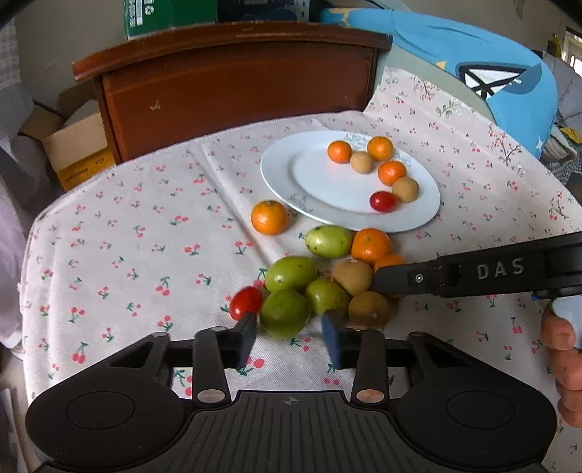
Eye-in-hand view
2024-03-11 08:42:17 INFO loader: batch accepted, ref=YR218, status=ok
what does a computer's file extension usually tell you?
the type of file
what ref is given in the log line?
the ref in the log line is YR218.
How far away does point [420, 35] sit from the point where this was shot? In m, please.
It's roughly 0.295 meters from the lens.
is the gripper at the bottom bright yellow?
no, it's black
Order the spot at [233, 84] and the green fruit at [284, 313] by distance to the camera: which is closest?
the green fruit
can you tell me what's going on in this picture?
a black gripper is reaching toward a pile of small green, orange and red fruits on a patterned white cloth, with a white dish holding a few more behind them.
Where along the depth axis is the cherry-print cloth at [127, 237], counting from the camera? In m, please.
Approximately 0.225 meters.
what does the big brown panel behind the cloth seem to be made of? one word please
wood
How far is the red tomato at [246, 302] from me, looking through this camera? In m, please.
It's 0.171 meters away.
